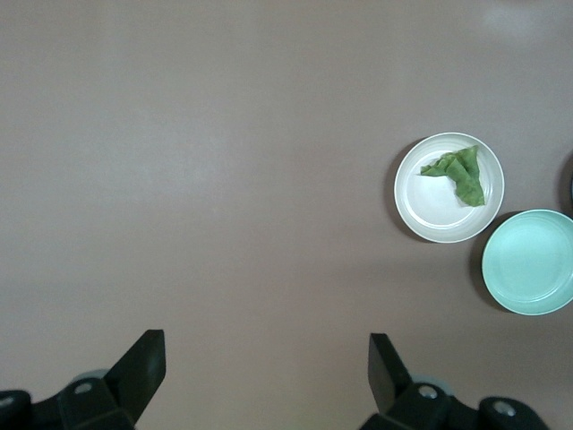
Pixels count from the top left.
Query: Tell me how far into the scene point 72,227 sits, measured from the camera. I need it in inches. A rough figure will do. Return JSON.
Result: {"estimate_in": 26}
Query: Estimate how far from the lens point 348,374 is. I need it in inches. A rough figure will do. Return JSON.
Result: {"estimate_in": 27}
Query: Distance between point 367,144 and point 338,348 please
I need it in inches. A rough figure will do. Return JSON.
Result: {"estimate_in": 15}
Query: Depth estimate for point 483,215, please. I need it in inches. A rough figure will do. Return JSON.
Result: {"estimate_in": 25}
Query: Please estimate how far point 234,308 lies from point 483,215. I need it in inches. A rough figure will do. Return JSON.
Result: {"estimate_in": 19}
